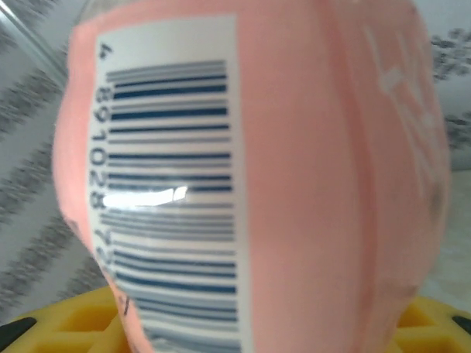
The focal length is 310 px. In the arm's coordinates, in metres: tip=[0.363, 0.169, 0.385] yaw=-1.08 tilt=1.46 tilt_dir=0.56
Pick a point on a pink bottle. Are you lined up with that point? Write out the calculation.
Pink bottle: pixel (252, 166)
Spot straight below the gripper: (243, 285)
Error right in the picture ≈ 0.028 m
Error up in the picture ≈ -0.015 m (measured in the arm's xy plane; from this camera angle, the point appears above the landing spot)
Picture right, in the arm's axes = (cos(yaw), sin(yaw)) = (cos(-1.08), sin(-1.08)) = (0.471, -0.882)
Picture up, in the arm's axes = (-sin(yaw), cos(yaw)) = (0.882, 0.471)
Move = error right × picture right + error up × picture up = 0.028 × (0.471, -0.882) + (-0.015) × (0.882, 0.471) = (0.000, -0.032) m
Goal = tip + move = (0.363, 0.169) + (0.000, -0.032) = (0.363, 0.137) m
Length of the move = √(0.000² + (-0.032)²) = 0.032 m
Lined up (within 0.02 m)? 0.032 ≥ 0.02, so no
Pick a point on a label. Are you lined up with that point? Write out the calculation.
Label: pixel (166, 196)
Spot straight below the gripper: (243, 285)
Error right in the picture ≈ 0.013 m (measured in the arm's xy plane; from this camera angle, the point appears left of the landing spot)
Error up in the picture ≈ -0.017 m (measured in the arm's xy plane; from this camera angle, the point appears above the landing spot)
Picture right, in the arm's axes = (cos(yaw), sin(yaw)) = (cos(-1.08), sin(-1.08)) = (0.471, -0.882)
Picture up, in the arm's axes = (-sin(yaw), cos(yaw)) = (0.882, 0.471)
Move = error right × picture right + error up × picture up = 0.013 × (0.471, -0.882) + (-0.017) × (0.882, 0.471) = (-0.009, -0.019) m
Goal = tip + move = (0.363, 0.169) + (-0.009, -0.019) = (0.354, 0.150) m
Length of the move = √((-0.009)² + (-0.019)²) = 0.021 m
Lined up (within 0.02 m)? 0.021 ≥ 0.02, so no
